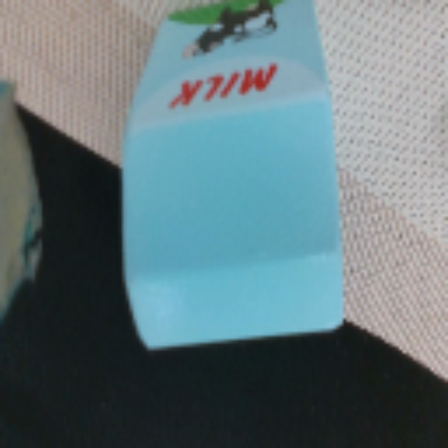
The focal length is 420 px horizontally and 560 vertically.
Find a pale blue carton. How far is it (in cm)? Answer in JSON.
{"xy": [236, 201], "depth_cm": 8.6}
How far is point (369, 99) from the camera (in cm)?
13.8
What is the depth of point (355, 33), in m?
0.129
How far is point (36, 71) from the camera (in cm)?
13.0
